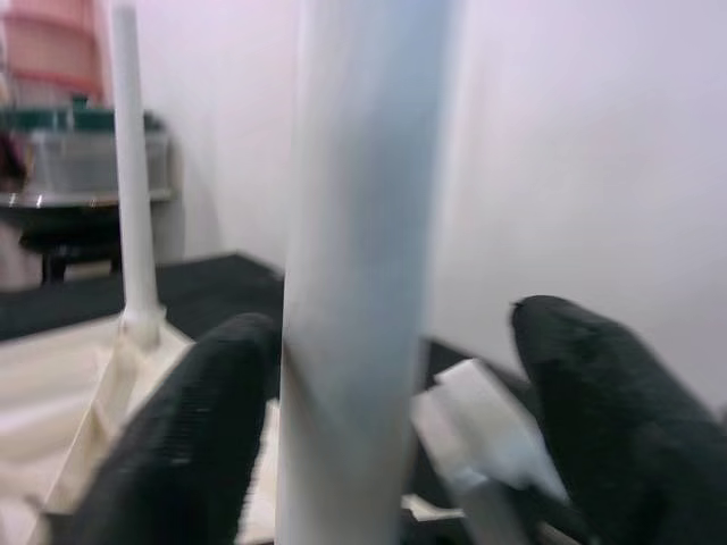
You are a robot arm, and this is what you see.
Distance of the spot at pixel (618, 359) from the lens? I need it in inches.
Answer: I'd estimate 2.7 inches.
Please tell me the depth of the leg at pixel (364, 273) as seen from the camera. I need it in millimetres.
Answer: Depth: 89 millimetres.
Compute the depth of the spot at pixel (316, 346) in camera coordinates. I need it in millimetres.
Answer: Around 91 millimetres.
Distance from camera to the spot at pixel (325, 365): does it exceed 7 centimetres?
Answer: yes
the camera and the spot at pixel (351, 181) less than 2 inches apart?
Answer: no
